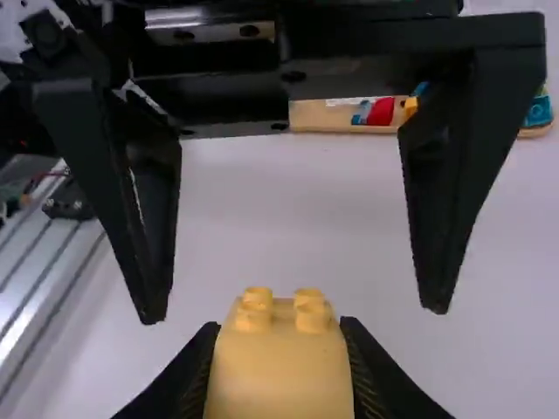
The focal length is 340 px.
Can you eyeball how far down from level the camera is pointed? Approx. 50 deg.
